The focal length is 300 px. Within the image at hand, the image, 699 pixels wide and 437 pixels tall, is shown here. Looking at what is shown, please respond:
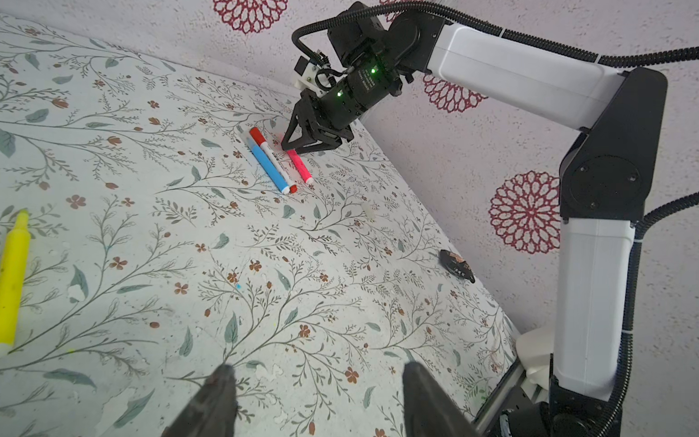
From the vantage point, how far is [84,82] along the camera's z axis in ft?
1.26

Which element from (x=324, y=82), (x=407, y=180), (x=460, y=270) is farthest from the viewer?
(x=407, y=180)

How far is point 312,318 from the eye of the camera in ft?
1.26

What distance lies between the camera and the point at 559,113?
1.092 feet

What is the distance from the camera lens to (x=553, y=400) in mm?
396

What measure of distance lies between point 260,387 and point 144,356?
109 millimetres

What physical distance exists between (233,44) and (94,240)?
1.666 feet

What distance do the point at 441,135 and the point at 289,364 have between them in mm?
692

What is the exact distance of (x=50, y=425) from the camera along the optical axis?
0.20 meters

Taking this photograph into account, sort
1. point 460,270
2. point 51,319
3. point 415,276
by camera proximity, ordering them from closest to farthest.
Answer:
point 51,319
point 415,276
point 460,270

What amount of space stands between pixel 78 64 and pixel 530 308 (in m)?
0.94

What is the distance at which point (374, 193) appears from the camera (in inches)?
27.16

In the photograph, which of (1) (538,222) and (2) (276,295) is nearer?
(2) (276,295)

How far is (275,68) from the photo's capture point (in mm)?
724

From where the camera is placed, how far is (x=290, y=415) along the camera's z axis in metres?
0.30

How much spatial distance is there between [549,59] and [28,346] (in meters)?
0.52

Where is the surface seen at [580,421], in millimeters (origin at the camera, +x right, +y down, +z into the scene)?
(256, 212, 376)

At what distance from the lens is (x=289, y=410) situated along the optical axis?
302 millimetres

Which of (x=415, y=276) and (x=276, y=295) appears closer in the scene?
(x=276, y=295)

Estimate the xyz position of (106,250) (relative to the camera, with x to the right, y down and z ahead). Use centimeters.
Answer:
(-24.0, 2.9, 28.1)

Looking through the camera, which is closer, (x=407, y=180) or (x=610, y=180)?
(x=610, y=180)

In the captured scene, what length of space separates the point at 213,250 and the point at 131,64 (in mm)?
354

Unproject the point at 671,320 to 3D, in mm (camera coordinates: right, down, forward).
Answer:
(552, 162, 587)
